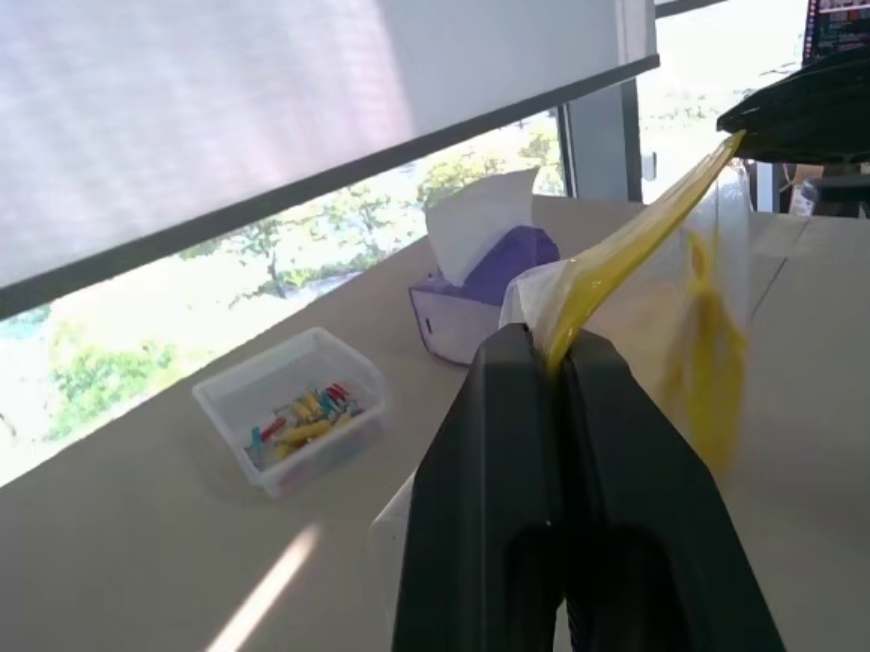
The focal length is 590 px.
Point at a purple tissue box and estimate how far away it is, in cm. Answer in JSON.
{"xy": [459, 317], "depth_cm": 44.0}
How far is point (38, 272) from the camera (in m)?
0.599
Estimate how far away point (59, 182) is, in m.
0.586
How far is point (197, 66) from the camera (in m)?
0.651
